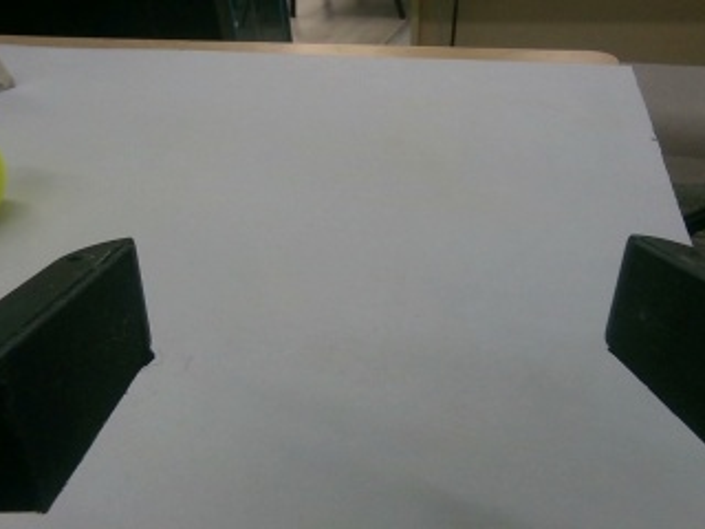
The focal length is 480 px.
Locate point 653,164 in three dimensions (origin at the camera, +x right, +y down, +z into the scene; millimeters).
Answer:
(155, -52, 249)

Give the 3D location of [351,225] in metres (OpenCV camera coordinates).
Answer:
(-0.001, -0.018, 0.228)

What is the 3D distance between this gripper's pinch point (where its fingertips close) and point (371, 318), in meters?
0.07

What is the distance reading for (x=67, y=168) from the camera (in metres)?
0.29

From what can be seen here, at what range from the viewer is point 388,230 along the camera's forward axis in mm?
224

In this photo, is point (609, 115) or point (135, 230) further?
point (609, 115)

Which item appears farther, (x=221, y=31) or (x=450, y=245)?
(x=221, y=31)

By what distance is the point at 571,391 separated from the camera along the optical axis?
15.2 cm

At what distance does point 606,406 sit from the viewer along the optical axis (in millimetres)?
148

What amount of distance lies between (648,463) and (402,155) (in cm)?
19.3

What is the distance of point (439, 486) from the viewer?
0.13 m

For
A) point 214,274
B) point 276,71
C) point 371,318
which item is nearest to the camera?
point 371,318

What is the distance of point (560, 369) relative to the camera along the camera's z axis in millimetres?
159

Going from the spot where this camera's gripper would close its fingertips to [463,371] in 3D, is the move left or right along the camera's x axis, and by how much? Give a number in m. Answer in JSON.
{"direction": "right", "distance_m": 0.031}

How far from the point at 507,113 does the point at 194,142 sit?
203 mm

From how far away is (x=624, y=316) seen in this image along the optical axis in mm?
89

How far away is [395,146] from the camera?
0.28 m

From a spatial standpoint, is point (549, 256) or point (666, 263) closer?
point (666, 263)

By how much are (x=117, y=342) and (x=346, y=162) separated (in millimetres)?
211

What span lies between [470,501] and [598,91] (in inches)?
11.69

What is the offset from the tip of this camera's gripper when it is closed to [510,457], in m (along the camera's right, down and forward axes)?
(0.039, 0.049, 0.025)

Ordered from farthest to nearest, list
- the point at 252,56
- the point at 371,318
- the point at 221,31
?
the point at 221,31 > the point at 252,56 > the point at 371,318

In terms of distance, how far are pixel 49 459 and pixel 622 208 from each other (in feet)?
0.78

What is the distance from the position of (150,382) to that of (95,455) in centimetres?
2.8

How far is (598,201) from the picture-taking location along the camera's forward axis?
229 millimetres

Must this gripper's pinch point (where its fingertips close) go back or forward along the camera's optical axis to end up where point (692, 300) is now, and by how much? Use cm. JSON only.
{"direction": "back", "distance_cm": 3.7}

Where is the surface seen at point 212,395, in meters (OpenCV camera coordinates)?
(-0.047, 0.044, 0.160)
